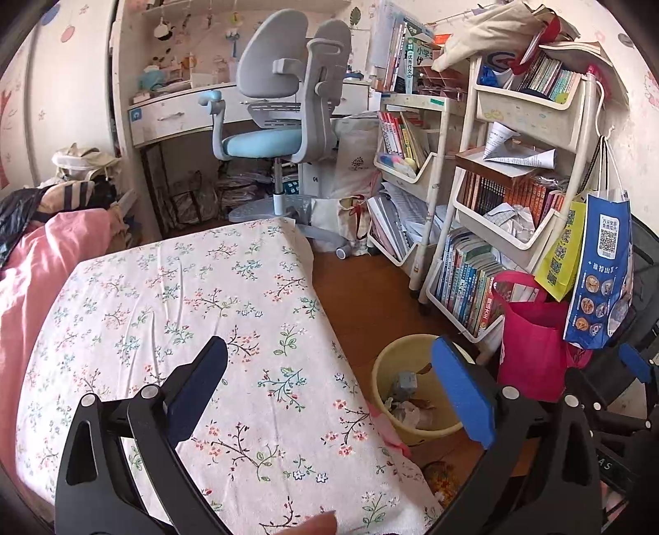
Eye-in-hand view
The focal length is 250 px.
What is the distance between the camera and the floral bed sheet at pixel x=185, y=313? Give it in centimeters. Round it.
29
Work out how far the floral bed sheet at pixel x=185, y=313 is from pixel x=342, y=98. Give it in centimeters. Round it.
129
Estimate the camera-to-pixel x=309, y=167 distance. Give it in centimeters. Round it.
120
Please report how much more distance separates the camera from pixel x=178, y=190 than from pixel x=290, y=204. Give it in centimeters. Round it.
24
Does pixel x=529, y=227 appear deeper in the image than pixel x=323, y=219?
No
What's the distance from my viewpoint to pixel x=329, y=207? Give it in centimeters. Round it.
103
